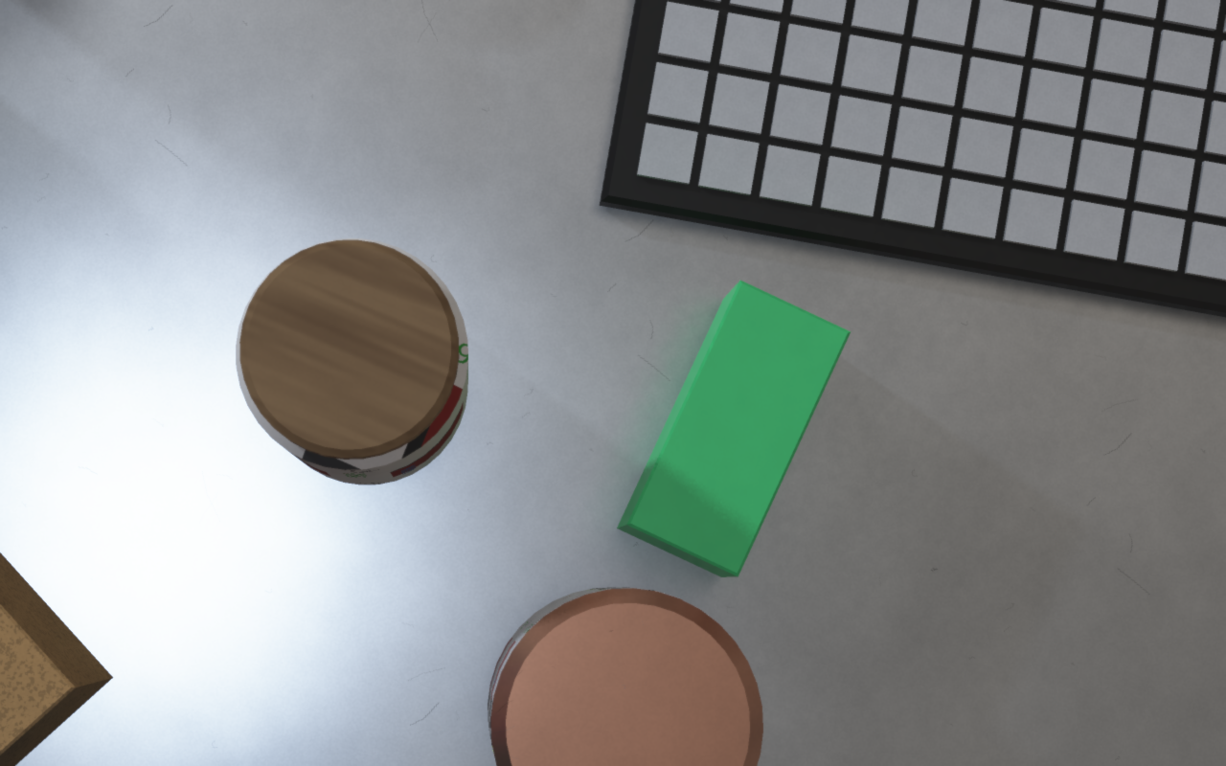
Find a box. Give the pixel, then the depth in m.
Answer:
(734, 430), 0.862 m

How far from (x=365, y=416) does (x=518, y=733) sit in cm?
10.0

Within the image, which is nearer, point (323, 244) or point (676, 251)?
point (323, 244)

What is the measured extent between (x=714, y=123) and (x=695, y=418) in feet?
0.334

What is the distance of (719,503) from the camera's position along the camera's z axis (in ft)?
2.824

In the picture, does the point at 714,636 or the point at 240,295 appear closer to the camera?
the point at 714,636

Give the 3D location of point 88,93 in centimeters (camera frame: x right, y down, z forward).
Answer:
(-16.1, -8.9, 91.9)

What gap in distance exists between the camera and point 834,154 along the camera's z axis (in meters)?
0.915

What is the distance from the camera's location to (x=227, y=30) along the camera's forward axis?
3.025 ft

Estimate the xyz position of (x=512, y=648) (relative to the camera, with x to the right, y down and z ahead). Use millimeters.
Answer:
(-27, 73, 815)

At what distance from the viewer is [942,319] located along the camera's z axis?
0.927 meters

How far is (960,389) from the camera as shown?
926 mm

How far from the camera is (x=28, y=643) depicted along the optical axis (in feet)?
2.682

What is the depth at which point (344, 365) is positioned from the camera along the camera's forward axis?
0.769 metres

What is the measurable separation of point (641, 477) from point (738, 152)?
4.07 inches

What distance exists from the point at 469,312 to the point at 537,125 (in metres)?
0.062

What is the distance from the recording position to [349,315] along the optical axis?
0.770 meters
